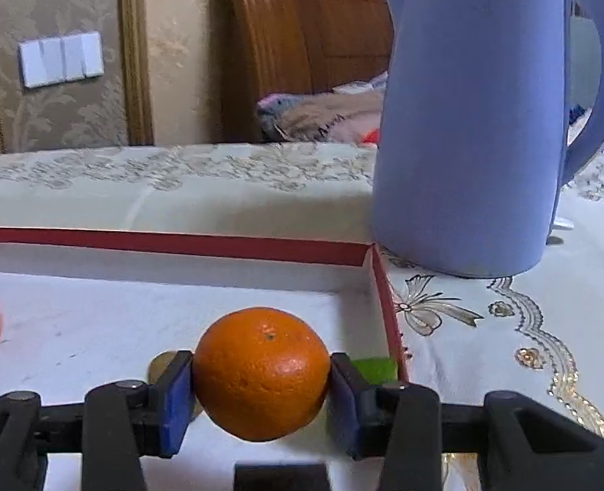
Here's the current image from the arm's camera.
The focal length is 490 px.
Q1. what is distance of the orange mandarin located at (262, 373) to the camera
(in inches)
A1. The camera is 4.7 in from the orange mandarin located at (262, 373).

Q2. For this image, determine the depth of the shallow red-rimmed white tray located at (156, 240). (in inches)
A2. About 12.0 in from the camera.

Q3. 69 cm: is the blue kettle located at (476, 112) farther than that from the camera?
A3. No

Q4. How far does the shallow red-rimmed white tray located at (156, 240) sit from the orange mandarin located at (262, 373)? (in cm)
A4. Approximately 20.5 cm.

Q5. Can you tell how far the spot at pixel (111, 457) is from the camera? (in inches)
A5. 2.6 in from the camera.

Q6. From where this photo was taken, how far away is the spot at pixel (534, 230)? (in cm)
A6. About 33.9 cm.

